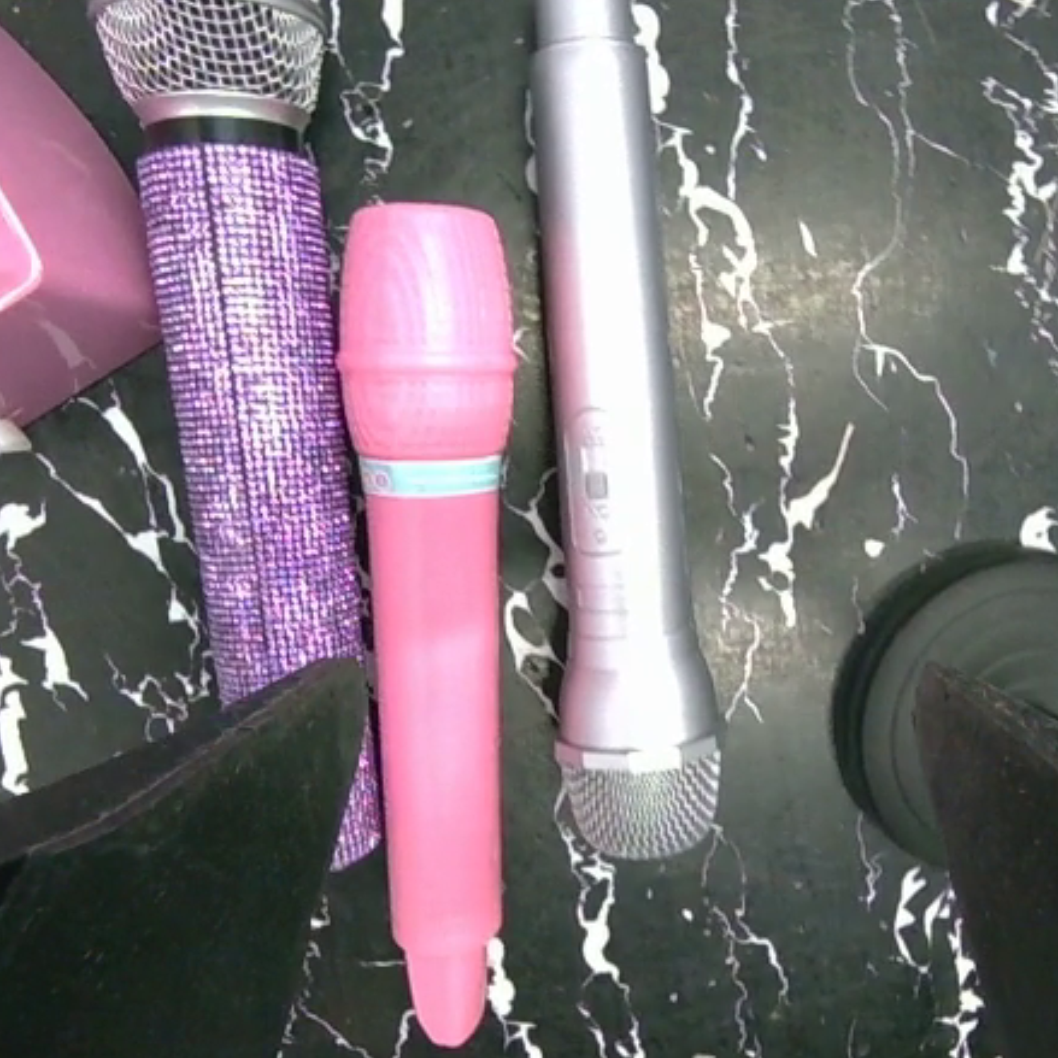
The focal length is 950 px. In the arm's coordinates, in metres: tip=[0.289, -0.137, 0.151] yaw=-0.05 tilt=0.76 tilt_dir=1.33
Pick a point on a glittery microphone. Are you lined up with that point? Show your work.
Glittery microphone: at (215, 66)
Spot straight below the gripper: (571, 583)
Error right in the picture: about -0.080 m
Error up in the picture: about 0.120 m
Picture right, in the arm's axes = (cos(yaw), sin(yaw)) = (cos(-0.05), sin(-0.05)) = (0.999, -0.050)
Picture up, in the arm's axes = (-sin(yaw), cos(yaw)) = (0.050, 0.999)
Move = error right * picture right + error up * picture up = -0.080 * (0.999, -0.050) + 0.120 * (0.050, 0.999) = (-0.074, 0.124) m
Goal = tip + move = (0.289, -0.137) + (-0.074, 0.124) = (0.215, -0.013) m
Distance to move = sqrt((-0.074)^2 + 0.124^2) = 0.144 m
Lined up (within 0.02 m)? 0.144 >= 0.02, so no
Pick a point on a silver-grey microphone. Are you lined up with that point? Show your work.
Silver-grey microphone: at (637, 748)
Spot straight below the gripper: (571, 583)
Error right in the picture: about 0.015 m
Error up in the picture: about -0.041 m
Picture right, in the arm's axes = (cos(yaw), sin(yaw)) = (cos(-0.05), sin(-0.05)) = (0.999, -0.050)
Picture up, in the arm's axes = (-sin(yaw), cos(yaw)) = (0.050, 0.999)
Move = error right * picture right + error up * picture up = 0.015 * (0.999, -0.050) + (-0.041) * (0.050, 0.999) = (0.013, -0.042) m
Goal = tip + move = (0.289, -0.137) + (0.013, -0.042) = (0.302, -0.179) m
Distance to move = sqrt(0.013^2 + (-0.042)^2) = 0.044 m
Lined up (within 0.02 m)? 0.044 >= 0.02, so no
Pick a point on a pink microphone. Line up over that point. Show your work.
Pink microphone: at (430, 362)
Spot straight below the gripper: (571, 583)
Error right in the picture: about -0.035 m
Error up in the picture: about 0.056 m
Picture right, in the arm's axes = (cos(yaw), sin(yaw)) = (cos(-0.05), sin(-0.05)) = (0.999, -0.050)
Picture up, in the arm's axes = (-sin(yaw), cos(yaw)) = (0.050, 0.999)
Move = error right * picture right + error up * picture up = -0.035 * (0.999, -0.050) + 0.056 * (0.050, 0.999) = (-0.032, 0.058) m
Goal = tip + move = (0.289, -0.137) + (-0.032, 0.058) = (0.257, -0.079) m
Distance to move = sqrt((-0.032)^2 + 0.058^2) = 0.066 m
Already lined up (within 0.02 m)? 0.066 >= 0.02, so no
